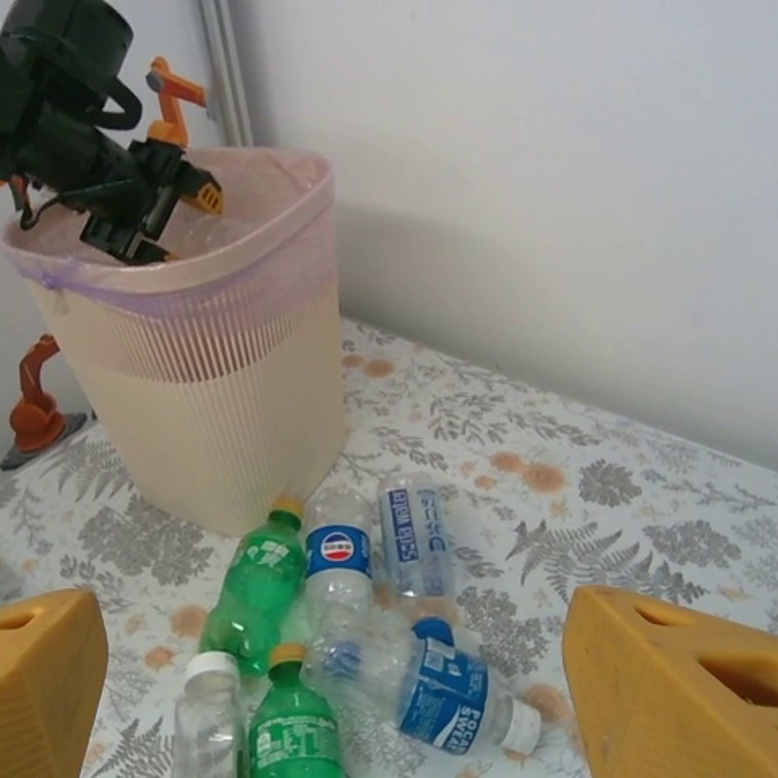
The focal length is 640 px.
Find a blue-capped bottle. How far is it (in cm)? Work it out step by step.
Pixel: (337, 514)
Opposite edges: (307, 556), (370, 556)
Apparent size = 370 - 307 = 63 px
True size ≈ 5.2 cm
Distance from the camera = focal length * true size / apparent size = 640 * 5.2 / 63 = 52.8 cm
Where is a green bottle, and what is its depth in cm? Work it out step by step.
Pixel: (294, 736)
Opposite edges: (256, 710), (331, 710)
Apparent size = 331 - 256 = 75 px
True size ≈ 5.0 cm
Distance from the camera = focal length * true size / apparent size = 640 * 5.0 / 75 = 42.7 cm
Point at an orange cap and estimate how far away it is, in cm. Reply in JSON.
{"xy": [287, 652], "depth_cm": 47.2}
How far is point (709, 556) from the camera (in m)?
0.539
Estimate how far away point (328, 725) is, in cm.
41.9
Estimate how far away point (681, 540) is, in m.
0.555
